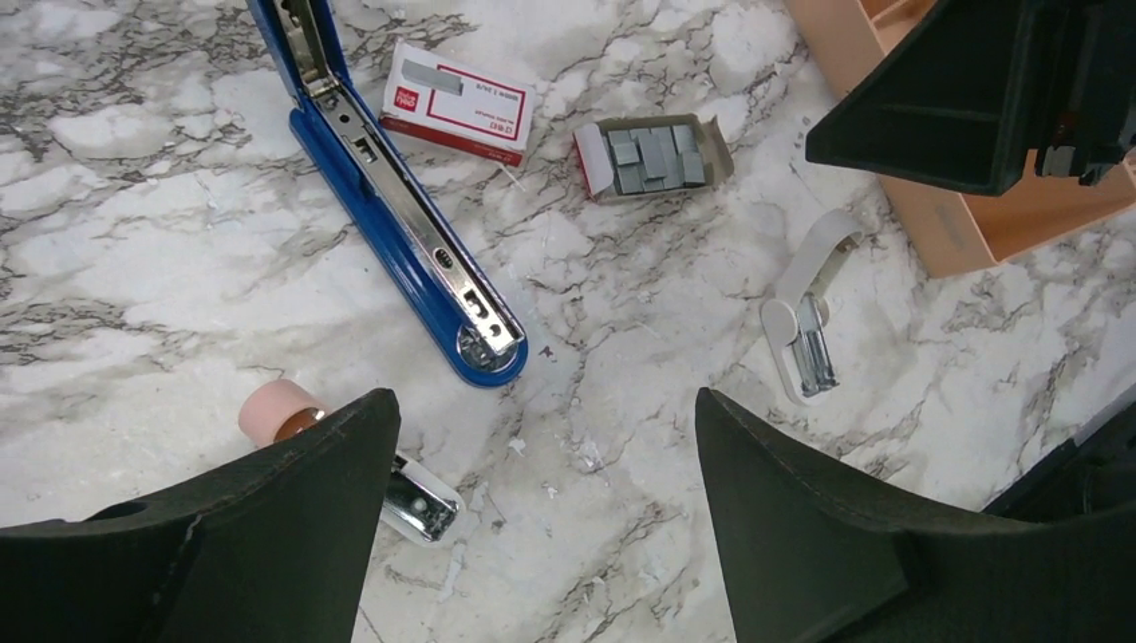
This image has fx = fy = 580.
Wider than 1 inch? I mean the red-and-white box. Write 1 for yes and 0 for no.
1
Check the length of the red-and-white box. Give it in inches. Round it. Don't use digits.
Three inches
What's the z-distance of the blue stapler from the camera, in inches? Round it. Don't use digits.
Ten inches
How long would a straight line from the blue stapler located at column 470, row 322 to the red-and-white box located at column 474, row 121 be, in inches? Round it. Don't use digits.
Four inches
